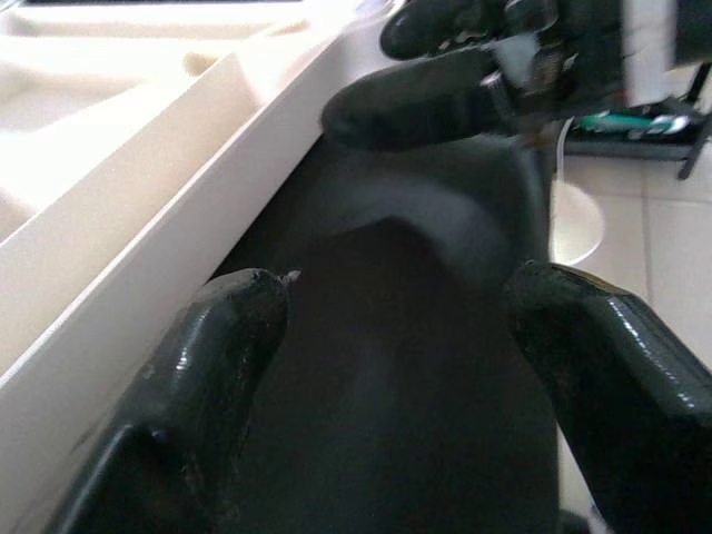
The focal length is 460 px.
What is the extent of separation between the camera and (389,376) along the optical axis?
14.4cm

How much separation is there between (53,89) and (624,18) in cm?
27.6

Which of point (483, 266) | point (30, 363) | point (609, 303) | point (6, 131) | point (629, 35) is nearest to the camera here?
point (609, 303)

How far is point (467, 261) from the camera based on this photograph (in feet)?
0.594

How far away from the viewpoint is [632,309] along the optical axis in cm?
6.8

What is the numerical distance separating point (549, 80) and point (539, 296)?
9.2cm

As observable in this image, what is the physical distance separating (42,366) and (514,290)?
0.106 m

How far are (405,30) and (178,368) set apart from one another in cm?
19.1

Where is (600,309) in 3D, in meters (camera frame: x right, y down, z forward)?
(0.037, 0.007, 0.069)

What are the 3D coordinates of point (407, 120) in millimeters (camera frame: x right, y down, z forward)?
(16, -51, 158)

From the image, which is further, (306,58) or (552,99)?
(306,58)

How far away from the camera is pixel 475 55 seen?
0.143 m

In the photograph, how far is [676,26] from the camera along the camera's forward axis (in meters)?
0.129

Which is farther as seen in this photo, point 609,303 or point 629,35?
point 629,35

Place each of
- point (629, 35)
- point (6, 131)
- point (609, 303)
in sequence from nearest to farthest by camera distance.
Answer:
point (609, 303) → point (629, 35) → point (6, 131)

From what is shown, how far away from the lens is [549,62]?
14.2 centimetres

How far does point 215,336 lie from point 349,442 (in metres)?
0.076

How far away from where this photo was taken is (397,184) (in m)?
0.209

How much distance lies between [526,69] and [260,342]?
0.121 metres

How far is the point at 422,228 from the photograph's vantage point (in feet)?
0.633

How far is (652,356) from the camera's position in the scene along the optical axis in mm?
61

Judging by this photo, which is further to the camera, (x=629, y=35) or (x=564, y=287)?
(x=629, y=35)

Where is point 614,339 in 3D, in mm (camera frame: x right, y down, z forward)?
(37, 11, 66)
